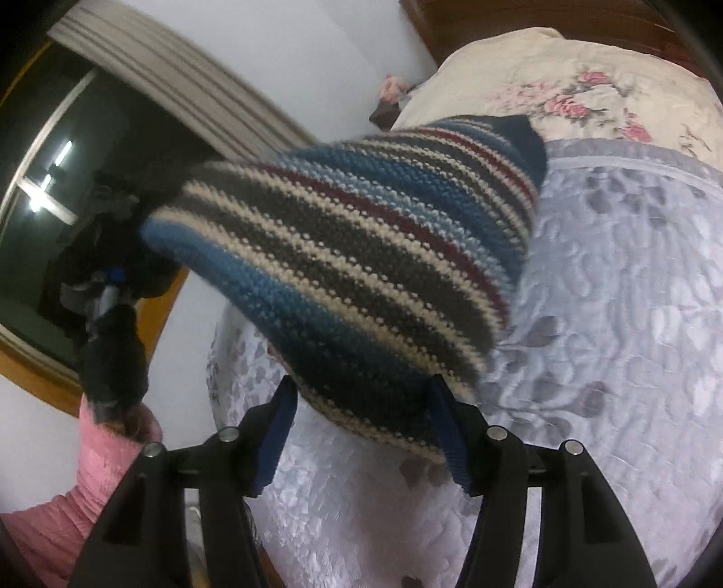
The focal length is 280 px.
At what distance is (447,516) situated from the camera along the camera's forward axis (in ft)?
0.46

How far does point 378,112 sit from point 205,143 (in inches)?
43.40

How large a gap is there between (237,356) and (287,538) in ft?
0.89

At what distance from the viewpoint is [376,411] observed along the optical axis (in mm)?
107

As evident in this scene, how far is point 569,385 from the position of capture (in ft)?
0.42

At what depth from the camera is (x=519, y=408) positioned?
0.14 meters

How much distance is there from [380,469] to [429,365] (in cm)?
13.4

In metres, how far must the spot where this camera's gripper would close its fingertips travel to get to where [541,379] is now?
0.11

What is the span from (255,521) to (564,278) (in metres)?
0.41

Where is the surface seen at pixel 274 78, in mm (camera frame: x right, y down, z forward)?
(-434, -1151, 985)

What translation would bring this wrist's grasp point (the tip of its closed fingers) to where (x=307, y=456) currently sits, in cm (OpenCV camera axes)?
(-5.6, 11.5, 12.3)

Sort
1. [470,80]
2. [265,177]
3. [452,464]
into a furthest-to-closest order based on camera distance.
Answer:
1. [470,80]
2. [265,177]
3. [452,464]

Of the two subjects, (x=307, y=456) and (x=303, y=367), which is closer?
(x=303, y=367)

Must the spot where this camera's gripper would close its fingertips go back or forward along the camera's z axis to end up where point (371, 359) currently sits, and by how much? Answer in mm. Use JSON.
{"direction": "back", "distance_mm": 28}

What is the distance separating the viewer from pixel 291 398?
10.4 centimetres

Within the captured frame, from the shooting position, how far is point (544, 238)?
17.8 cm

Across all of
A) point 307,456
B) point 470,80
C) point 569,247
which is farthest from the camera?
point 470,80

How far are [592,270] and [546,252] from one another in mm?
41

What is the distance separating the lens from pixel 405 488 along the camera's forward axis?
0.17 m

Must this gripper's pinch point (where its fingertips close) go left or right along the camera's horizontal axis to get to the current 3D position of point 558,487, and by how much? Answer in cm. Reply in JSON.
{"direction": "right", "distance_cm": 5.4}

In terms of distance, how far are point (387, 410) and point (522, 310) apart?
128 millimetres

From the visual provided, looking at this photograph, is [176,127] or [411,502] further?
[176,127]

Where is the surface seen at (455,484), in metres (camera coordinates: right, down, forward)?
(0.062, 0.117, 0.150)

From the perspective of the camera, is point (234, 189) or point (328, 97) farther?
point (328, 97)

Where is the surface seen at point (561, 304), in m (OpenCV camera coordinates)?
(0.135, -0.002, 0.152)

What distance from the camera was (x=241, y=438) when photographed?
0.07m

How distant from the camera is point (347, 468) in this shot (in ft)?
0.70
